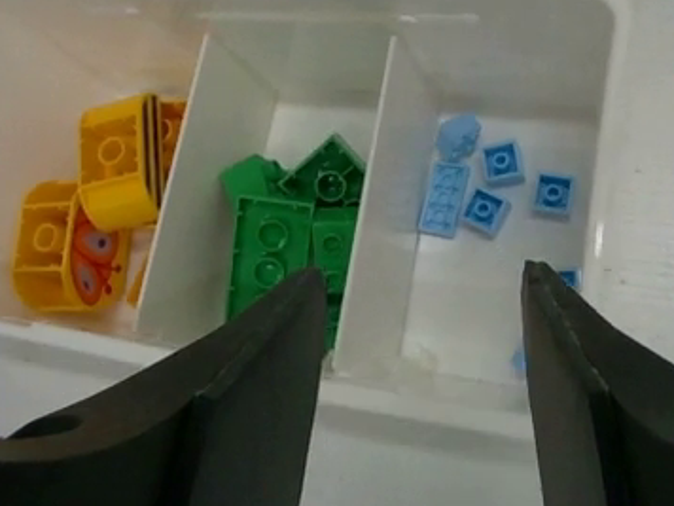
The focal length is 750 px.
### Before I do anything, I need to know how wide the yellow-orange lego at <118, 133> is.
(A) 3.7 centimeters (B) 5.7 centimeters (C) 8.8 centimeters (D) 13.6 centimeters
A

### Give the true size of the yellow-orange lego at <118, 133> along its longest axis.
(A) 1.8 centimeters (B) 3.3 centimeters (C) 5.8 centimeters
C

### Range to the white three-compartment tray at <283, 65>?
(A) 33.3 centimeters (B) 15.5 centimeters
A

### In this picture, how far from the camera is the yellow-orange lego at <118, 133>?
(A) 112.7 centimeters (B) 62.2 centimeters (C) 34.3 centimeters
C

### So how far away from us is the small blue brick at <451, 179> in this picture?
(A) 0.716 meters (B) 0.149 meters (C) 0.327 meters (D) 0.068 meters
C

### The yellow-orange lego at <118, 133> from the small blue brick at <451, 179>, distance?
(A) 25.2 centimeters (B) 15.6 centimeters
B

